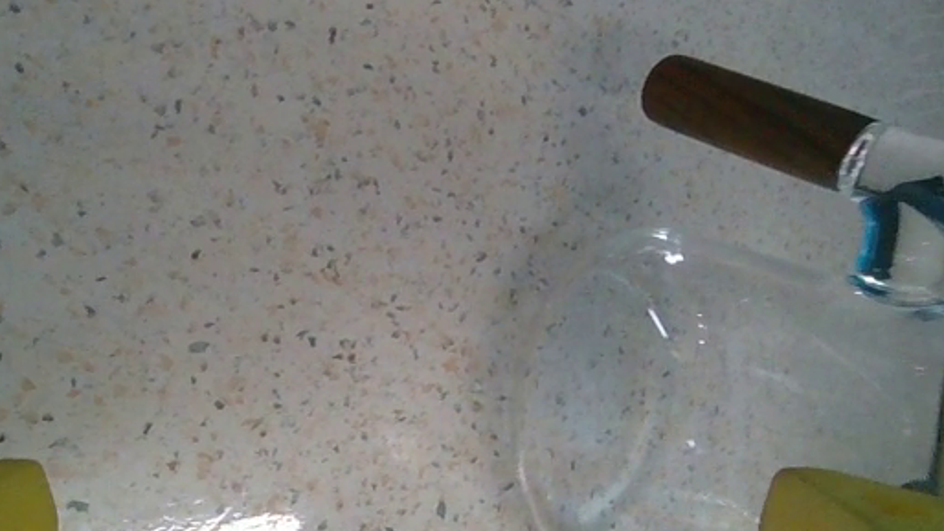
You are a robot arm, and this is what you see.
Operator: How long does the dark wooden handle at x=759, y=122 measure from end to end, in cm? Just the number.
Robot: 6.0
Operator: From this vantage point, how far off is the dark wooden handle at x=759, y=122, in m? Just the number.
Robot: 0.190
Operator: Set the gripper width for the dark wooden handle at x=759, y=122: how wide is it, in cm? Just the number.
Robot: 2.0
